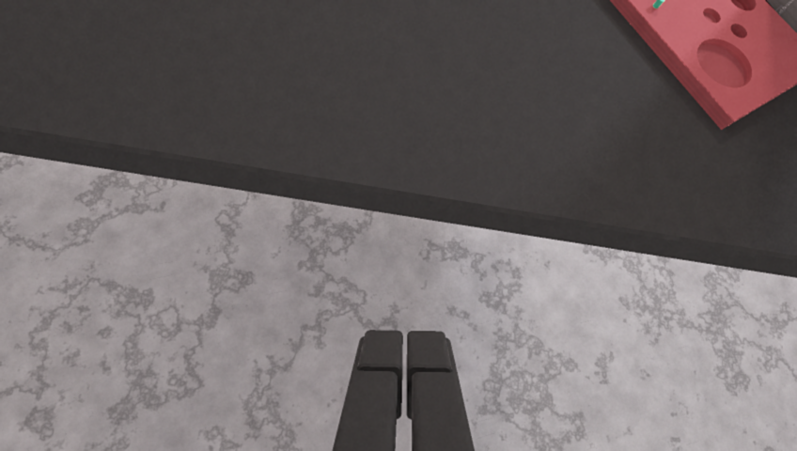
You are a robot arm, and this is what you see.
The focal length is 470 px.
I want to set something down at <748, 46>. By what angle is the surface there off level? 0 deg
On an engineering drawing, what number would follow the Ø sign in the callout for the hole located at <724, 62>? 3.9 cm
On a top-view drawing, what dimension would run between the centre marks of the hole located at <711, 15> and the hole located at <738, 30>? 2.1 cm
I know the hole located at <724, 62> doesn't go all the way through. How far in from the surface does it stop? 0.6 cm
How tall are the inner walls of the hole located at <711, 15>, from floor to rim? 0.4 cm
